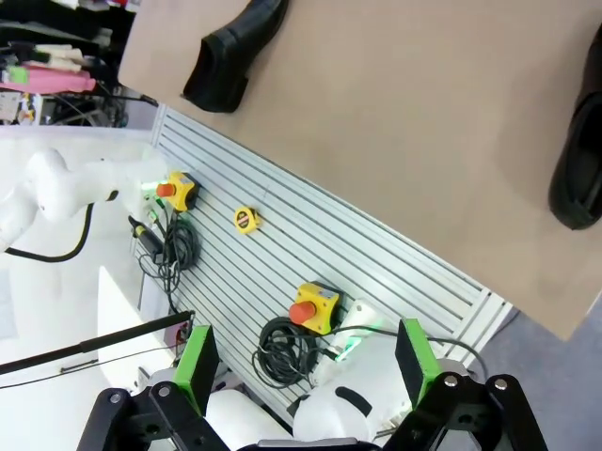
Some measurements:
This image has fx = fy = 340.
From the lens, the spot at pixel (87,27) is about 48.3 in away.
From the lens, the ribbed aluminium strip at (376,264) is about 24.1 in away.
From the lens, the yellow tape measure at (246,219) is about 30.2 in away.
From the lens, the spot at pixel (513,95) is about 12.8 in away.
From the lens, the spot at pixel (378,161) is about 17.5 in away.
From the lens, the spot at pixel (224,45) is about 18.4 in away.
